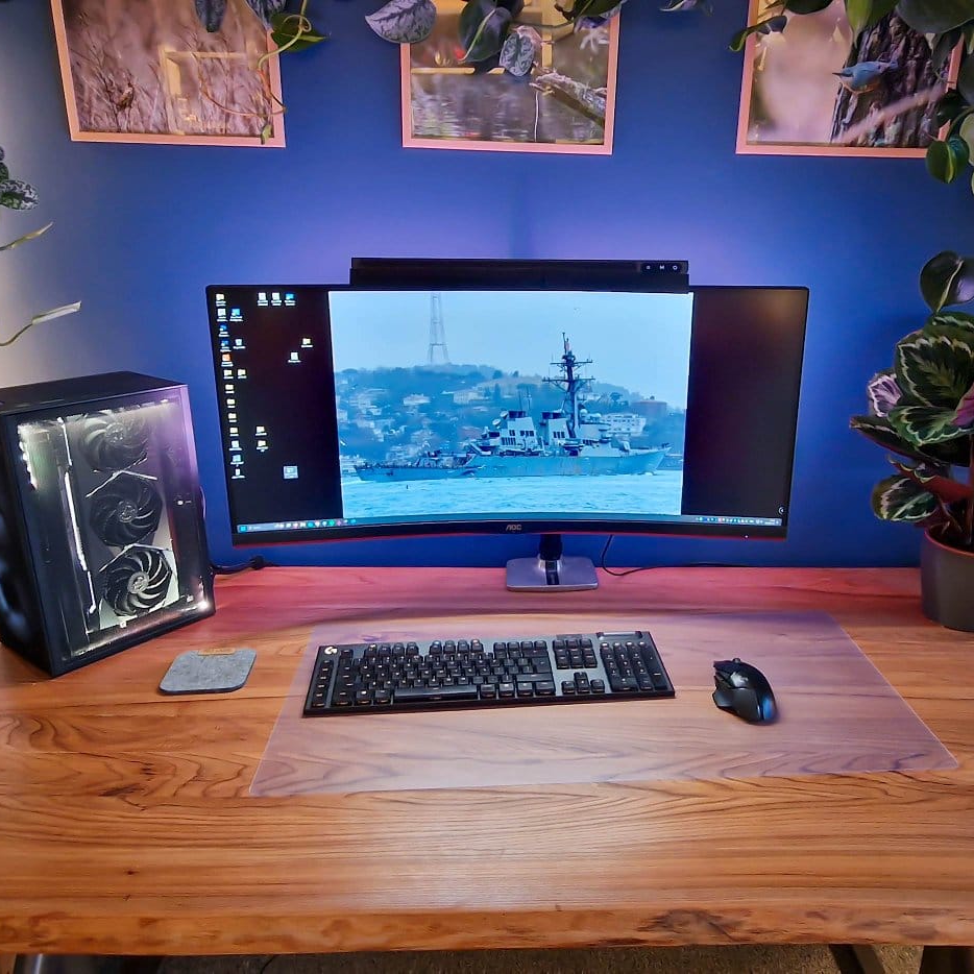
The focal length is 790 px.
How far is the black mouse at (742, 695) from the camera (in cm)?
95.3
